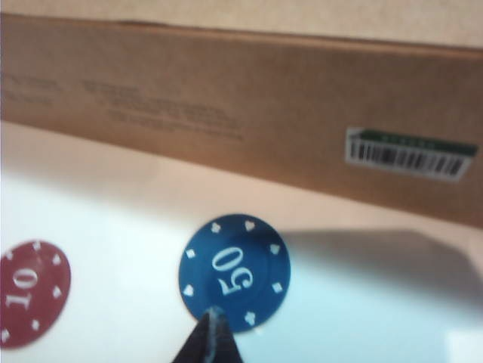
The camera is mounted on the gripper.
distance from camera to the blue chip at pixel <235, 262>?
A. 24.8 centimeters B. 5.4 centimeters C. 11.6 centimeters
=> C
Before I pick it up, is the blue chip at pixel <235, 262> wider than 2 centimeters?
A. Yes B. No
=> A
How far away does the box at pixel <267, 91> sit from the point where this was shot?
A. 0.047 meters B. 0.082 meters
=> B
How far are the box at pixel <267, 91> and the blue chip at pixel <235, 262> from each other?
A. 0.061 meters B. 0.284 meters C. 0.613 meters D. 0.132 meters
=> A
